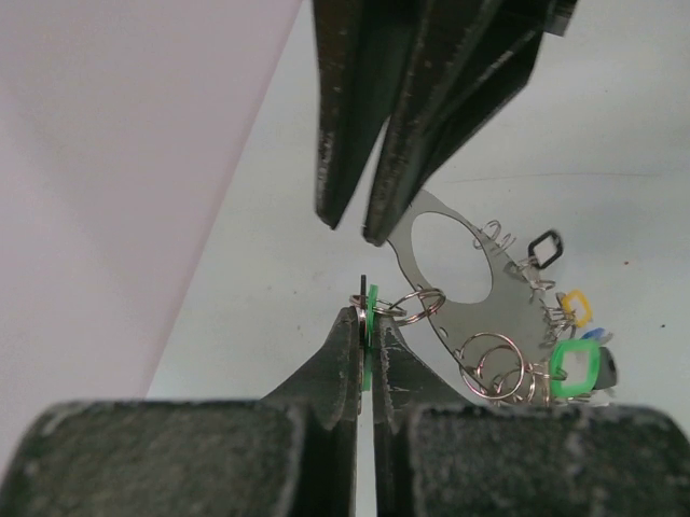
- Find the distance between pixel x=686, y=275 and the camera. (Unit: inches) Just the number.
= 12
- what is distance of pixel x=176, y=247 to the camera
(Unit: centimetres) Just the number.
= 72
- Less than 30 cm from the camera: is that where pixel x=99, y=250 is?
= No.
